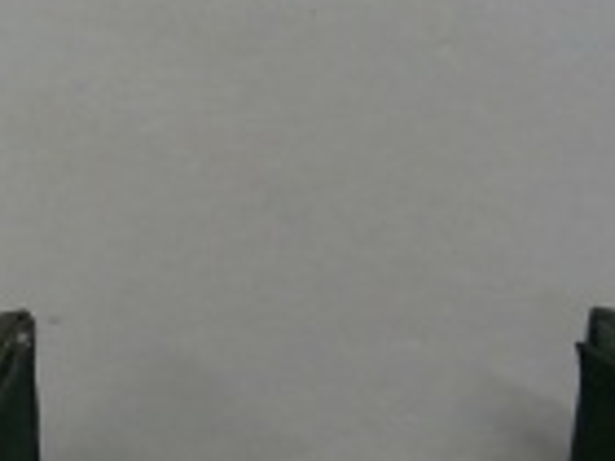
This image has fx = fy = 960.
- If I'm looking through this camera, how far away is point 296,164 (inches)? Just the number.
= 5.1
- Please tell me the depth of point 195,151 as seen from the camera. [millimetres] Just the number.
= 131
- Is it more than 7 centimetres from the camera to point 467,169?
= Yes
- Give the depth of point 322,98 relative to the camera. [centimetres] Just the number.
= 13.6
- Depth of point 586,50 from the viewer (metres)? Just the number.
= 0.143
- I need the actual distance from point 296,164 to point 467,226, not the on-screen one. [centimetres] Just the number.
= 2.4
